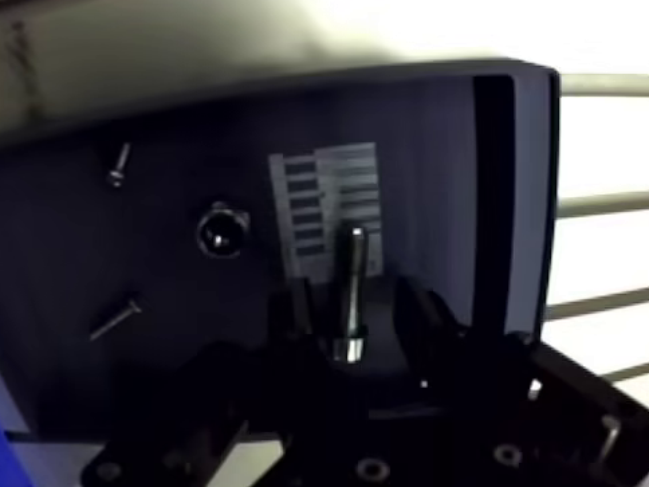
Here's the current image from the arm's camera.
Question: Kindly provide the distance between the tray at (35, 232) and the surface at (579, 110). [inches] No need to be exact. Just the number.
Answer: 8

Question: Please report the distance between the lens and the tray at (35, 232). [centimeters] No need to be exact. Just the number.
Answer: 17

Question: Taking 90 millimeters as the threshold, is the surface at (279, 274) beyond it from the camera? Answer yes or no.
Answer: yes

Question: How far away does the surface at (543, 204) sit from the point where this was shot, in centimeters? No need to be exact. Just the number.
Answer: 16

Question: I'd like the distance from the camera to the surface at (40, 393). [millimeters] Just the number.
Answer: 187

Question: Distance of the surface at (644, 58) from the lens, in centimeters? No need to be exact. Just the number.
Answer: 17

